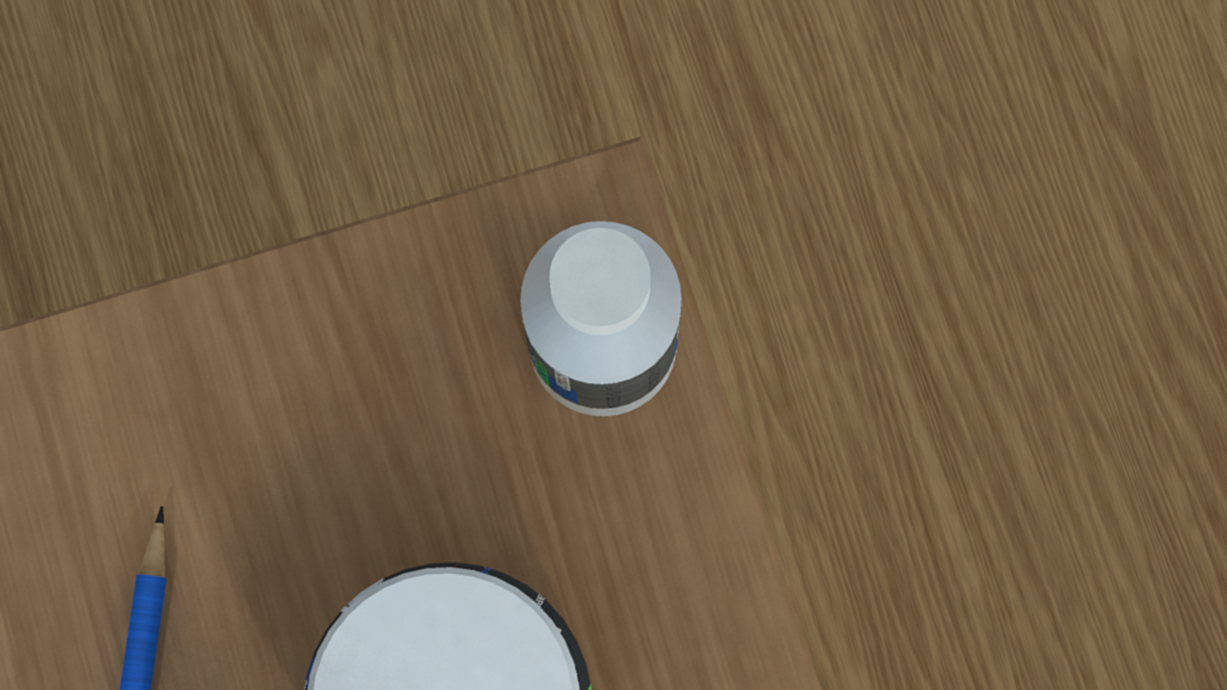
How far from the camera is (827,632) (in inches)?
63.76

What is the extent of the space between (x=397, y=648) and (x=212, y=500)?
13.2 cm

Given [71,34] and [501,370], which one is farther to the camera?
[71,34]

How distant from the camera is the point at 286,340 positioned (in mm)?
819

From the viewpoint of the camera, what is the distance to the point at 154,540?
798 millimetres

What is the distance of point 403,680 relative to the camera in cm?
70.1

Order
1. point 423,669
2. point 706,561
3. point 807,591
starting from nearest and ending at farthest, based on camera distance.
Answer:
point 423,669, point 706,561, point 807,591

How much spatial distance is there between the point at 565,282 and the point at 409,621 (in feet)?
0.360

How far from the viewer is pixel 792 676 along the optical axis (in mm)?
796

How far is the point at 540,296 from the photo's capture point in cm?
73.9

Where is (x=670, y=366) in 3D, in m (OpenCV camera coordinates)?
(0.019, 0.007, 0.803)

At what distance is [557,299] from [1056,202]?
1015 millimetres

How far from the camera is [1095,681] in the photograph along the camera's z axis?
5.289 ft

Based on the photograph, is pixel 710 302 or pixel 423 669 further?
pixel 710 302

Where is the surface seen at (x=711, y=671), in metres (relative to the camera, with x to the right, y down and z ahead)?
(0.032, 0.107, 0.797)

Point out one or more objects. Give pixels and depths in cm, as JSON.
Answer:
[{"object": "bottle", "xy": [601, 317], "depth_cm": 71.7}]

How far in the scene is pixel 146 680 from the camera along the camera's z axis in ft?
2.587

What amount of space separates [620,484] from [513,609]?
0.112 m
